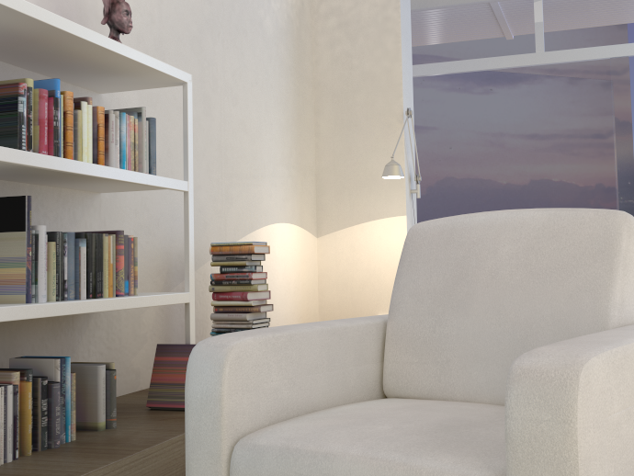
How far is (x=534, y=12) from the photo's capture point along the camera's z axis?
27.1 ft

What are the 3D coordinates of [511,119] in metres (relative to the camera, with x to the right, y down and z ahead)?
(3.35, -2.05, 13.89)

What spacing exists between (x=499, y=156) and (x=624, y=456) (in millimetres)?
12777

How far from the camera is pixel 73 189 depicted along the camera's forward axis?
11.3ft

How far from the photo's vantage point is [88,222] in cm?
354

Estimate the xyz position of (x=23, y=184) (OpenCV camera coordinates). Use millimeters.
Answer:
(-1125, -207, 3156)

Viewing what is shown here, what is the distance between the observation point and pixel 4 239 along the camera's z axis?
2614mm

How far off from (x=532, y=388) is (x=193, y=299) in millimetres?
2306

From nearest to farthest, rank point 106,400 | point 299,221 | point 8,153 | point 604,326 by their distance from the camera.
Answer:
point 604,326, point 8,153, point 106,400, point 299,221

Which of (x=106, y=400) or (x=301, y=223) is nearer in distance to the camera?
(x=106, y=400)

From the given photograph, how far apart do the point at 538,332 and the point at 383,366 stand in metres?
0.46

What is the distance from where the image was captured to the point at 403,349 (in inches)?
83.6

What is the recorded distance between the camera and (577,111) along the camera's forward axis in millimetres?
14384

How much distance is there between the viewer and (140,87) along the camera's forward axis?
11.6 feet

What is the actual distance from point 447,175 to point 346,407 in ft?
38.5

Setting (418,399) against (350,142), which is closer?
(418,399)

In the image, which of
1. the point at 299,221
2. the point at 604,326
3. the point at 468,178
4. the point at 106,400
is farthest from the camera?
the point at 468,178

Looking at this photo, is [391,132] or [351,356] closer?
[351,356]

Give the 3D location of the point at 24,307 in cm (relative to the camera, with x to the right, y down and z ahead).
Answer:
(-87, 21, 247)

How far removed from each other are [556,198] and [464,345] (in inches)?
503

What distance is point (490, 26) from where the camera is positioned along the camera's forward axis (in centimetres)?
944

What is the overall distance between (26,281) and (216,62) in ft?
8.09

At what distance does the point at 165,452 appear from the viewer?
2721mm
